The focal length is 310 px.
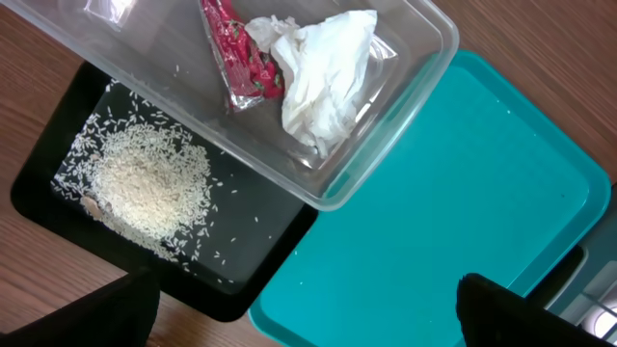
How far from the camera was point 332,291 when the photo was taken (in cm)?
40.4

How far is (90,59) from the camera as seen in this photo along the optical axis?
0.234 m

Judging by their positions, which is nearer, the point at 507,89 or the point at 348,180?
the point at 348,180

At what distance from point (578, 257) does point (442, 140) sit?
23.7 cm

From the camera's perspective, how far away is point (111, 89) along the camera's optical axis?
331 mm

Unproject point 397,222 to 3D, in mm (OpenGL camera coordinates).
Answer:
(109, -59, -389)

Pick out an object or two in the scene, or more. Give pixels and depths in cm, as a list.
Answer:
- red foil wrapper (242, 53): 29.9 cm
- black tray (260, 251): 38.6 cm
- crumpled white napkin (323, 82): 30.1 cm

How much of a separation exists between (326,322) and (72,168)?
358mm

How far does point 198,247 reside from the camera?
0.378m

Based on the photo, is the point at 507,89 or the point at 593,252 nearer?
the point at 507,89

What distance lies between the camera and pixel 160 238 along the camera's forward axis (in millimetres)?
372

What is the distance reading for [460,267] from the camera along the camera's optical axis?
1.340ft

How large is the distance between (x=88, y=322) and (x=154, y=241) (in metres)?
0.340

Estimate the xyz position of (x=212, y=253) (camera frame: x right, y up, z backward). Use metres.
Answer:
(-0.119, -0.097, -0.382)

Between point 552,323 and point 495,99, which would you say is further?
point 495,99

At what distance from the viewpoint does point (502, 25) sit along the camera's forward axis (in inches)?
13.66

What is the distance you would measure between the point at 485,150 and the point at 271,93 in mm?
263

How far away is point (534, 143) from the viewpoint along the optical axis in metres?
0.377
